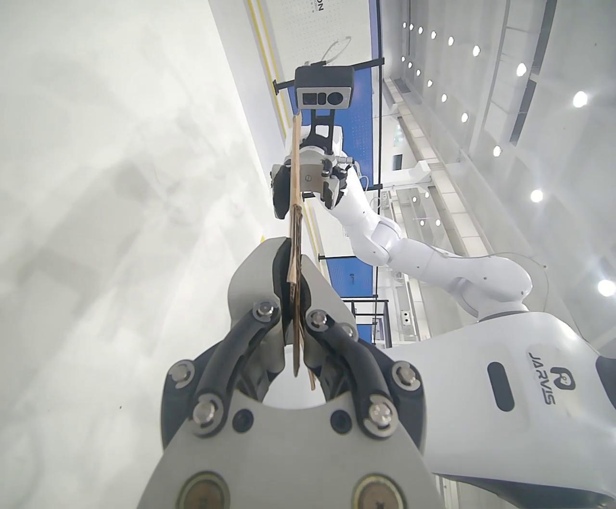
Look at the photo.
Input: Distance of the spot at pixel (152,27) from the lens (centimetres)? Write numbers in words.
Output: Twenty-seven centimetres.
Input: which is nearer, the spot at pixel (70,73) or the spot at pixel (401,85)
Output: The spot at pixel (70,73).
Input: distance camera the spot at pixel (473,447)
I need it in centimetres. Write numbers in words.
Output: Thirty-one centimetres.
Input: Could you figure out which of the spot at pixel (442,420) and the spot at pixel (312,301) is farther away?
Output: The spot at pixel (442,420).
Input: Does the spot at pixel (135,427) sit beyond the 10 centimetres mark from the camera?
Output: Yep.
